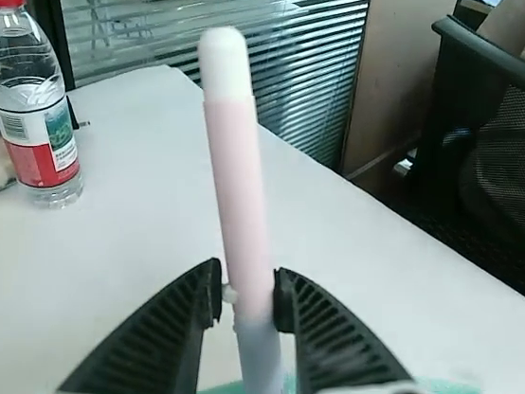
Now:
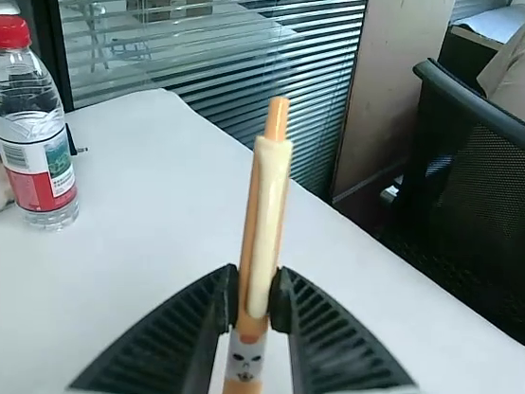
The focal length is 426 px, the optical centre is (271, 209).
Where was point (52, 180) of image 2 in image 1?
[54, 153]
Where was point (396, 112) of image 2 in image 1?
[406, 88]
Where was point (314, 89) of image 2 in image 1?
[320, 66]
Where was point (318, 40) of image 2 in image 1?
[324, 14]
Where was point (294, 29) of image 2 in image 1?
[298, 4]
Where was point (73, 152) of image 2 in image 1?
[75, 126]
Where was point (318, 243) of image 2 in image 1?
[333, 216]
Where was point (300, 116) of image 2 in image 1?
[306, 96]
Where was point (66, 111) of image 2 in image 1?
[67, 88]
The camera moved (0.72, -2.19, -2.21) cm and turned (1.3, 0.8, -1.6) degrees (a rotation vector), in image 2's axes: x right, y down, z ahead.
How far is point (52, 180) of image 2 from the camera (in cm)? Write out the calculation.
Match in image 1: (54, 153)
Lens distortion: small
Corrected for the turn = (54, 153) rotated by (-1.3, -0.8, 1.6) degrees = (49, 156)
Parallax in y = 156 - 180 = -24 px
Pixels from centre = 156 - 209 = -53 px
Depth = (focal length * move down - pixels from centre * move ahead) / parallax = (426 * (-2.19) - (-53) * (-2.21)) / (-24) = (-932.94 - 117.13) / (-24) = -1050.07 / (-24) = 43.8 cm
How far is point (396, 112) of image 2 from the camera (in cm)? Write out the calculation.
Match in image 1: (406, 88)
Lens distortion: small
Corrected for the turn = (406, 88) rotated by (-1.3, -0.8, 1.6) degrees = (402, 103)
Parallax in y = 103 - 112 = -9 px, too small to triangulate
Depth: about 124.0 cm
